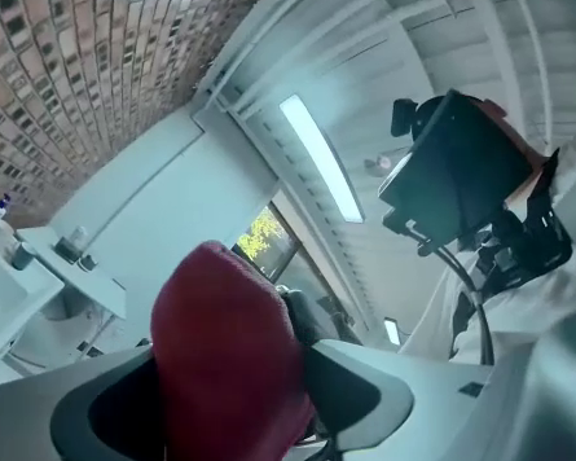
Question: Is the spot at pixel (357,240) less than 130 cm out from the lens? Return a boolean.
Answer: false

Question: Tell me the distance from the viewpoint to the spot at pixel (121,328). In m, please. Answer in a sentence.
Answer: From the viewpoint of this photo, the spot at pixel (121,328) is 0.900 m away.

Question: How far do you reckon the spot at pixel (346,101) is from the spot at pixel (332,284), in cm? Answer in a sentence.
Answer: From the spot at pixel (346,101) to the spot at pixel (332,284) it is 287.8 cm.

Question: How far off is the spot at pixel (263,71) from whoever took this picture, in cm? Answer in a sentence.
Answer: From the lens, the spot at pixel (263,71) is about 158.6 cm away.

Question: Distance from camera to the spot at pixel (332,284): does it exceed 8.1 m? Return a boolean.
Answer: false

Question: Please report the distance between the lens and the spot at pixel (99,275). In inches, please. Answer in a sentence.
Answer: From where the picture was taken, the spot at pixel (99,275) is about 38.8 in away.

